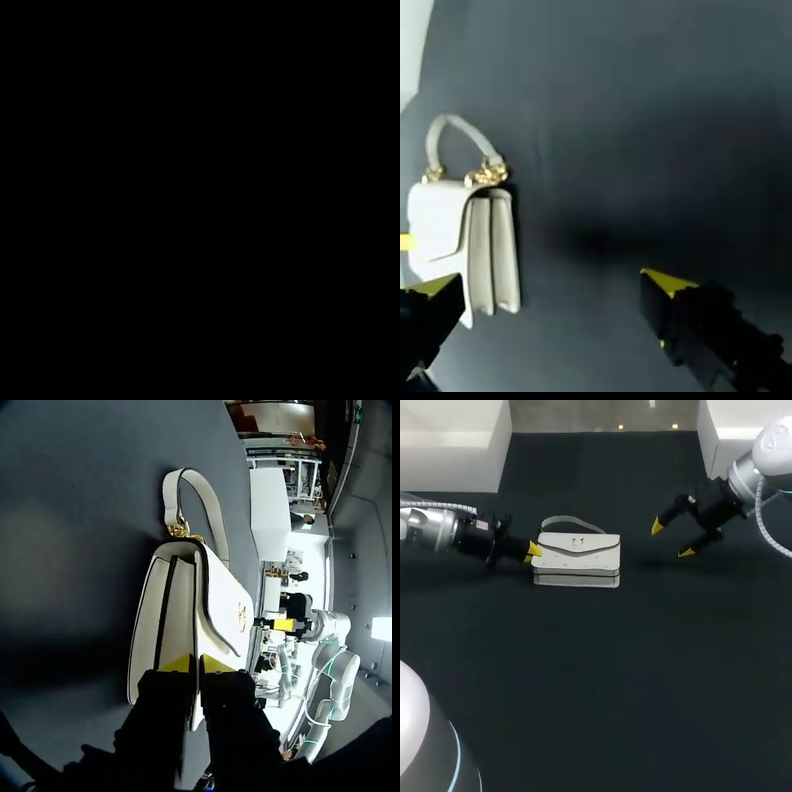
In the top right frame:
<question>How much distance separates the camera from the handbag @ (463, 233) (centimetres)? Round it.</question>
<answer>Roughly 17 cm.</answer>
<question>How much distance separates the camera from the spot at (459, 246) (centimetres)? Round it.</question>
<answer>Roughly 17 cm.</answer>
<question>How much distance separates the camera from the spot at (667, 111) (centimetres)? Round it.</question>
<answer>Roughly 14 cm.</answer>
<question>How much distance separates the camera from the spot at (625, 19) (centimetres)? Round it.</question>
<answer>Roughly 14 cm.</answer>
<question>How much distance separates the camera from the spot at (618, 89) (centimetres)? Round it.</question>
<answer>Roughly 15 cm.</answer>
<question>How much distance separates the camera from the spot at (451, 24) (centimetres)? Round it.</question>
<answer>Roughly 29 cm.</answer>
